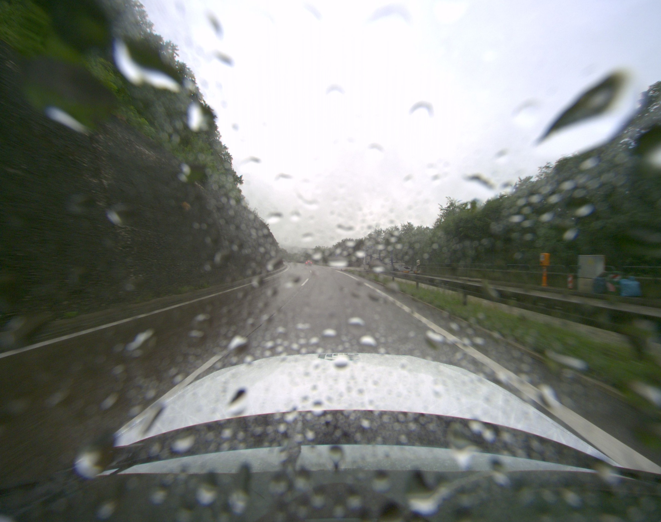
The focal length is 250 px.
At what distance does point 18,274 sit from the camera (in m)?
6.07

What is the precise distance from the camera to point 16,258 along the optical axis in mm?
6106

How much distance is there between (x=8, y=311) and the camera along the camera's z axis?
5.68 meters

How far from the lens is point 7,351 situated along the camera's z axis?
4621mm

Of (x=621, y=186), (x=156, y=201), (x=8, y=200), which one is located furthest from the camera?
(x=621, y=186)

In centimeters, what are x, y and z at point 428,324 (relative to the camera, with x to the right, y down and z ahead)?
(215, 146, 568)

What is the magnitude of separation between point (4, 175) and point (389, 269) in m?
28.6

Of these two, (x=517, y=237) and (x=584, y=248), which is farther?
(x=517, y=237)

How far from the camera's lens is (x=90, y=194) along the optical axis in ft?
28.2

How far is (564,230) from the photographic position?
1599 centimetres

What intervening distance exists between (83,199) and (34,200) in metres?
1.58

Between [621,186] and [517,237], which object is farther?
[517,237]

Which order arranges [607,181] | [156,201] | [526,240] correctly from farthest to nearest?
[526,240] → [607,181] → [156,201]

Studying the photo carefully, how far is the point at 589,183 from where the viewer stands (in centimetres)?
1629

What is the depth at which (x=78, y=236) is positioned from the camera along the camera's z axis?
780 centimetres

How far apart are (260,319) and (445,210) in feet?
152

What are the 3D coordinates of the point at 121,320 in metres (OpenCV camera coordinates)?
(-6.09, 1.71, 7.04)

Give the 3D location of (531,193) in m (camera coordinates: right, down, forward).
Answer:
(22.56, -7.50, 28.48)

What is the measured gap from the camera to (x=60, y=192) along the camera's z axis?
761cm

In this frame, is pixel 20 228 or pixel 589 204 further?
pixel 589 204

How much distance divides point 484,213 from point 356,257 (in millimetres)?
56388

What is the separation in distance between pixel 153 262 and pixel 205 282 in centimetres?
379

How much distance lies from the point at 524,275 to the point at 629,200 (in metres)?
9.27
